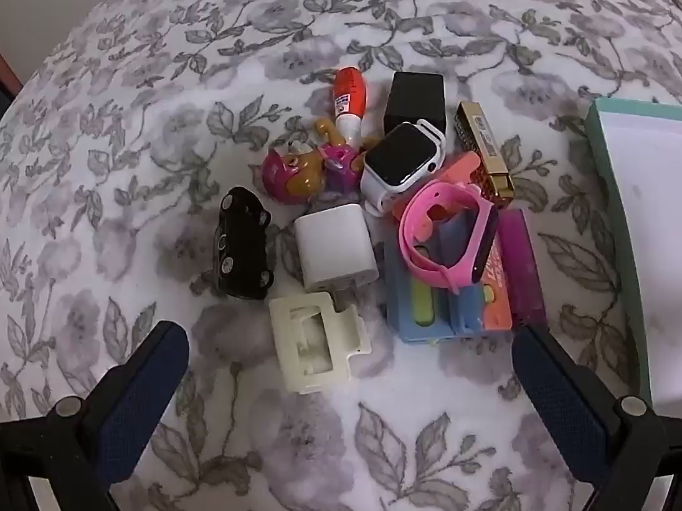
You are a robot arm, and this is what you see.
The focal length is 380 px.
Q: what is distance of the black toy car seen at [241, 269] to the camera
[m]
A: It's roughly 0.213 m from the lens.
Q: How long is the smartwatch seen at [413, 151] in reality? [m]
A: It's about 0.059 m long.
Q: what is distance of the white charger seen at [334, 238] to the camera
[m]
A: Close to 0.216 m.
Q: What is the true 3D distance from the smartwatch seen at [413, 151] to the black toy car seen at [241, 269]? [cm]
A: The distance is about 11.9 cm.
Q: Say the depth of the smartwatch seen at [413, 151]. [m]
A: 0.213 m from the camera.
